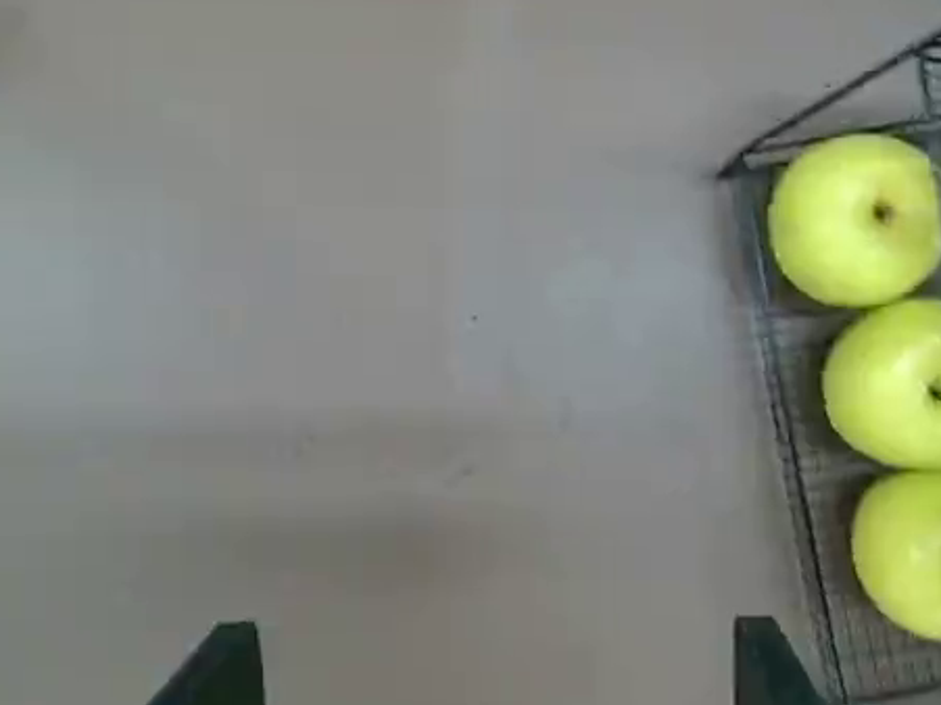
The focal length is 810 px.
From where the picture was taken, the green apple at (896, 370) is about 491 millimetres away.
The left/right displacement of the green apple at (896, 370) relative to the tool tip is 219 millimetres to the right.
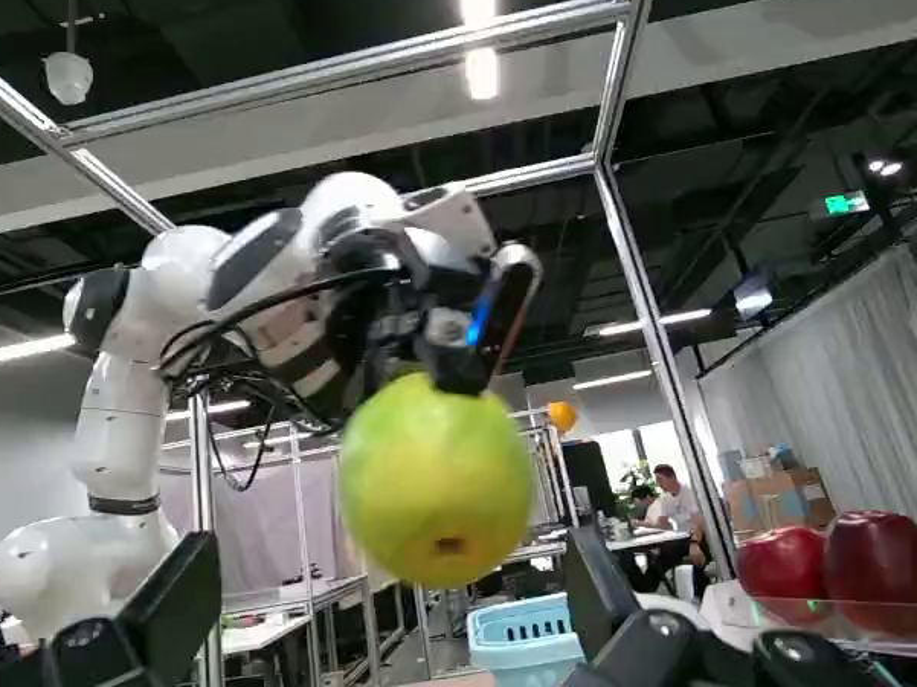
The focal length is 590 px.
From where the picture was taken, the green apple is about 225 millimetres away.
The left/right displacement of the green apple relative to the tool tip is 11 millimetres to the right.
